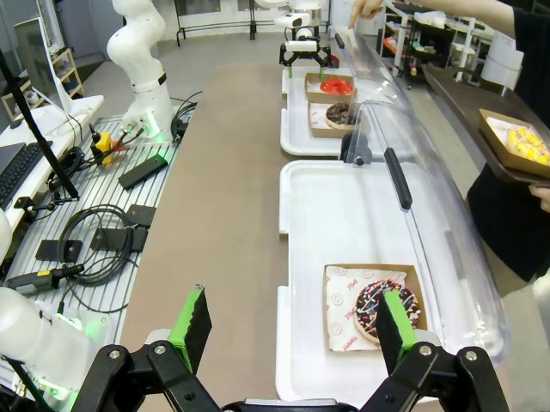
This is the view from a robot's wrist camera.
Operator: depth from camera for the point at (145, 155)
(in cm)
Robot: The point at (145, 155) sits about 92.9 centimeters away.
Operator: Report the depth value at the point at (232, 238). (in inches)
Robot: The camera is 21.0 inches from the point at (232, 238).
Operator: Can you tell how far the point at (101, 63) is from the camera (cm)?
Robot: Around 374.0 centimeters.
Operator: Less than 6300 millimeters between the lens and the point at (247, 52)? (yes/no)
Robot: yes
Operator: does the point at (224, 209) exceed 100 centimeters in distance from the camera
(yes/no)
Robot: no
